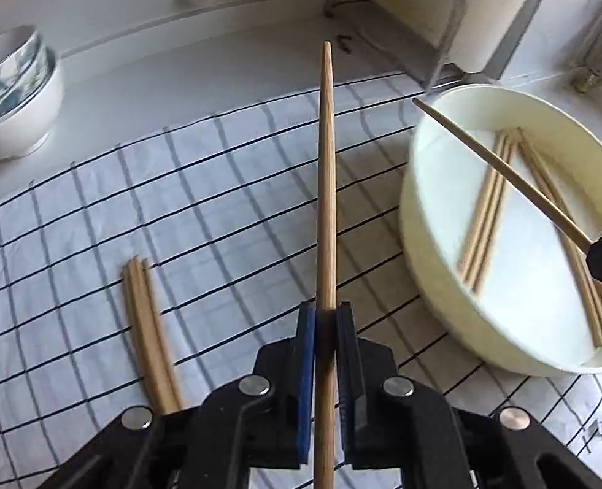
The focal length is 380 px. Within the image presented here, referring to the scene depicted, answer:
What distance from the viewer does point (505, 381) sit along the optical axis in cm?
26.2

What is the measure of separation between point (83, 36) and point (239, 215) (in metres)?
0.305

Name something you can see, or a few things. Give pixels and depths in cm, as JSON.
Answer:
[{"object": "checked cloth", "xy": [18, 298], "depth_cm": 25.1}, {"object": "basin", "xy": [448, 316], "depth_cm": 25.1}, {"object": "wooden chopstick", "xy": [325, 175], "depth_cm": 14.7}]

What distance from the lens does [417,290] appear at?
11.68 inches

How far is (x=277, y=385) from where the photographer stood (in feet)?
0.277

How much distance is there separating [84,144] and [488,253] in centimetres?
40.3

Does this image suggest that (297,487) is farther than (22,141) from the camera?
No

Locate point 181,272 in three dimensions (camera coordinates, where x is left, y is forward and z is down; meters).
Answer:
(0.094, 0.284, 0.022)

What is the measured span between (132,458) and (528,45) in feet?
1.698

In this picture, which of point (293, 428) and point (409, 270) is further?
point (409, 270)

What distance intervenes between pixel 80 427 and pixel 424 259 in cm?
27.8

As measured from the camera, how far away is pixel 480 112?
13.46 inches

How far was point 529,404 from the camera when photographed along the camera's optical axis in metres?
0.252

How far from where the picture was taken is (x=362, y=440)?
0.070 m

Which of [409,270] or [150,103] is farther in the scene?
[150,103]

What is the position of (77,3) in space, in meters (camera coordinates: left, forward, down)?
(0.259, 0.303, -0.264)

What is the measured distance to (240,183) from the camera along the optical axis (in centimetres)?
32.7

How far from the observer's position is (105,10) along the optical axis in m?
0.332
